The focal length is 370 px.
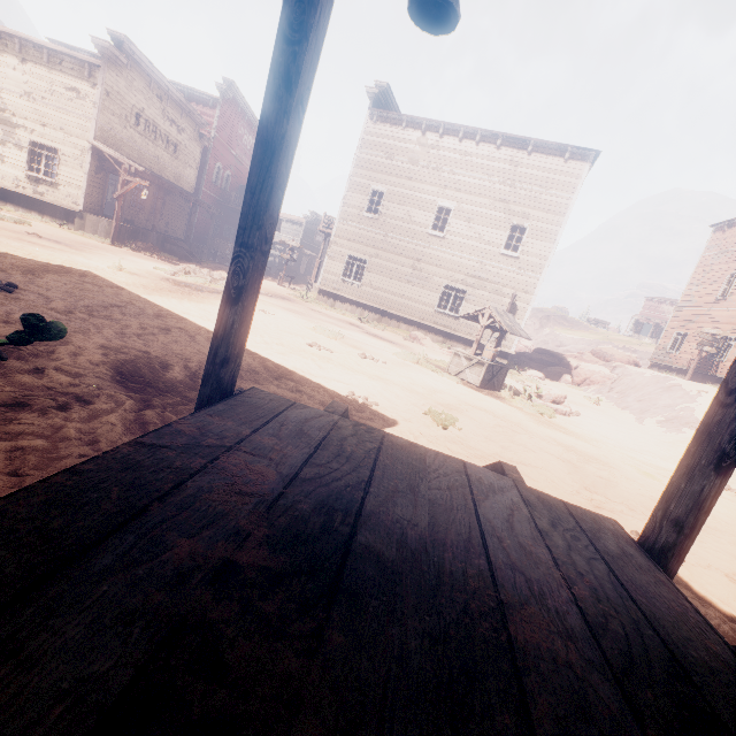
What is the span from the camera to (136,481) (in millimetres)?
1008

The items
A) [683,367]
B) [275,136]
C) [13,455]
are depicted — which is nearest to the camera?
[275,136]

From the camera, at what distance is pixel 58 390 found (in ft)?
8.70

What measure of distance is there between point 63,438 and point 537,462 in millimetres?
5454

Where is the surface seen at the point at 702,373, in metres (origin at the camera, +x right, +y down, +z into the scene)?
(20.54, 0.32, 22.62)

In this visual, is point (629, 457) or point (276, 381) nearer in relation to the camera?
point (276, 381)

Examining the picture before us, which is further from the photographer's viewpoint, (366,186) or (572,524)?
(366,186)

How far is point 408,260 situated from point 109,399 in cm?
1955

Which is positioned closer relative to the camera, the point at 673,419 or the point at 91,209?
the point at 673,419

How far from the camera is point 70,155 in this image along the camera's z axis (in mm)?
16891

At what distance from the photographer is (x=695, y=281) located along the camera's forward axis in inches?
1030

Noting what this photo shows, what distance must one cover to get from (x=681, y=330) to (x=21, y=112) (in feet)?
130

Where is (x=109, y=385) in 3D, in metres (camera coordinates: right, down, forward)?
(-2.16, 0.15, 3.08)

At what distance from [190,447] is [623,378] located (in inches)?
931

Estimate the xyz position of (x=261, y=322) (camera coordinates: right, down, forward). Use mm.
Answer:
(-2712, -1158, 9383)

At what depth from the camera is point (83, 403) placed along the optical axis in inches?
103

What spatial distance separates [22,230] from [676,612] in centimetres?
1736

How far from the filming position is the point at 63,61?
16.1m

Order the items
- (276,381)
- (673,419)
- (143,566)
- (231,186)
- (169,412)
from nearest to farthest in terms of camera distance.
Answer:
(143,566) → (169,412) → (276,381) → (673,419) → (231,186)

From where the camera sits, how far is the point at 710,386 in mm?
16078

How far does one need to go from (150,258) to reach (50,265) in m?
9.31

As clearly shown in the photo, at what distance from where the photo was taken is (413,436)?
4.80 metres

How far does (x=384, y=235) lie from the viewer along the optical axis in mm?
21109
